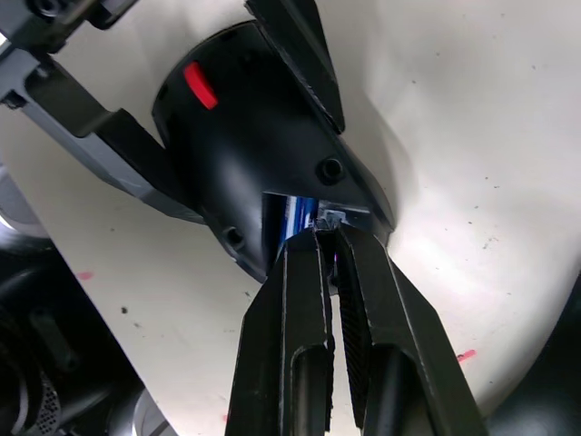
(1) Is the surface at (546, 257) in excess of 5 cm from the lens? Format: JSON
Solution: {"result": true}
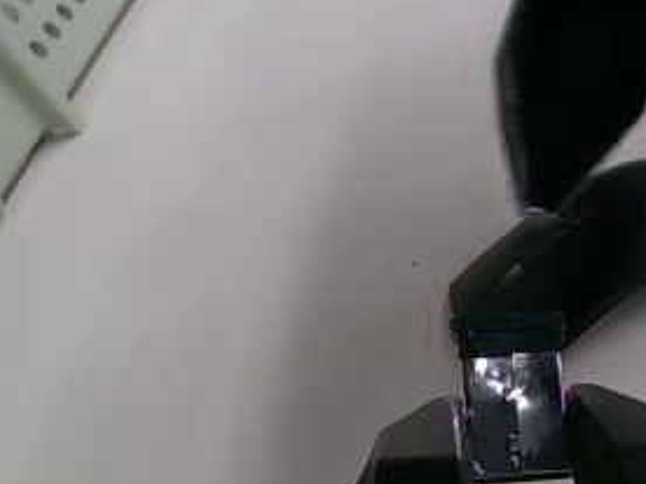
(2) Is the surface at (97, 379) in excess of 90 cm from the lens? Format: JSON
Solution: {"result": false}
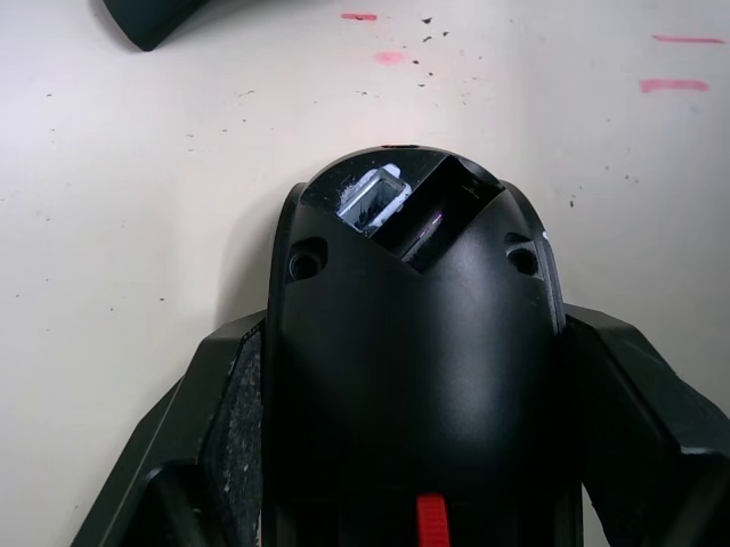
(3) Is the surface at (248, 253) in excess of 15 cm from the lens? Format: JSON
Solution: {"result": false}
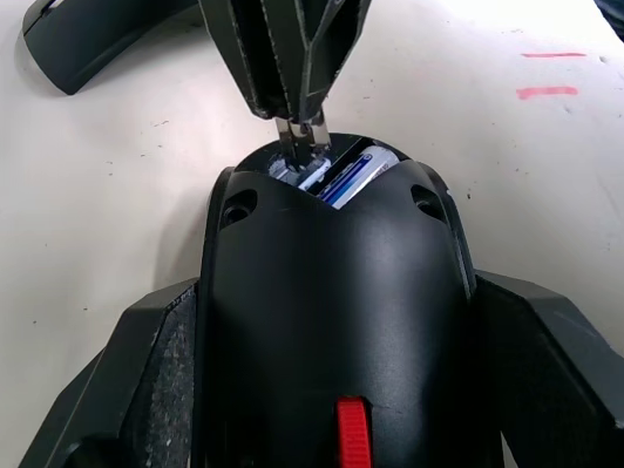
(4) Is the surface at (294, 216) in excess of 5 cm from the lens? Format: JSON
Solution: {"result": true}
